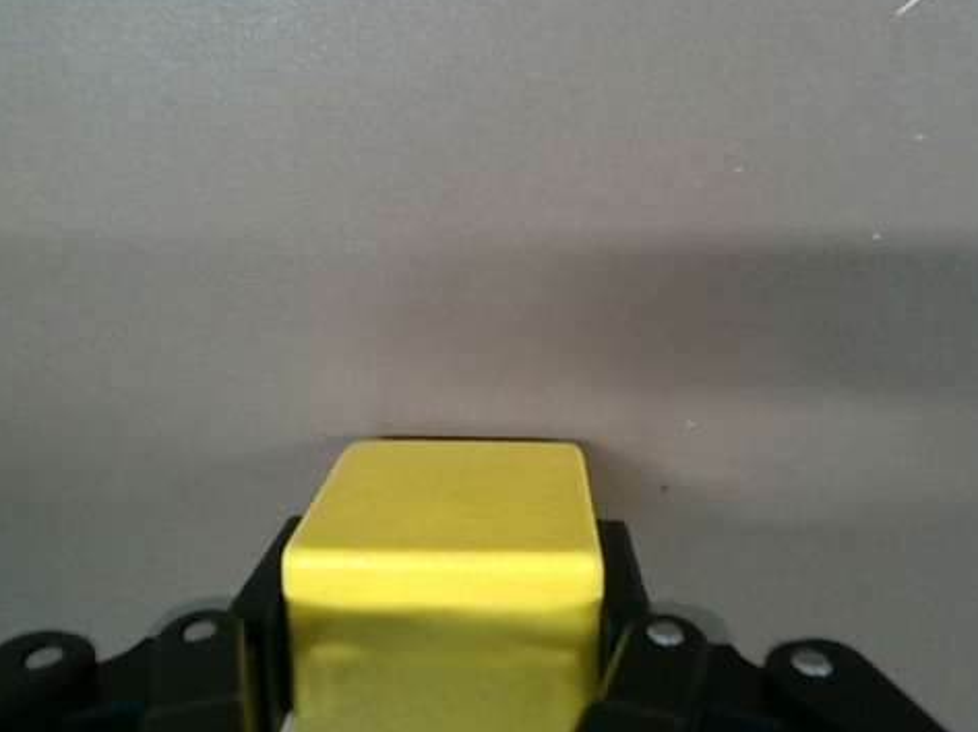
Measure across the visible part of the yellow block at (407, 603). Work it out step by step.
Actual span ≈ 4.9 cm
Edges: (288, 603), (600, 603)
Span in the image = 600 - 288 = 312 px
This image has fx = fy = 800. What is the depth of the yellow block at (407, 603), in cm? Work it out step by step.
Distance = focal length × actual span / span in the image = 800 × 4.9 / 312 = 12.6 cm
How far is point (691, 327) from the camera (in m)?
0.163
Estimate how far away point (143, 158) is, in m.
0.167
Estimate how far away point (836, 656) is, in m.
0.106
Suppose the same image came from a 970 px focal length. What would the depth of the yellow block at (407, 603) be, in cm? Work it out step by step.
Distance = focal length × actual span / span in the image = 970 × 4.9 / 312 = 15.2 cm
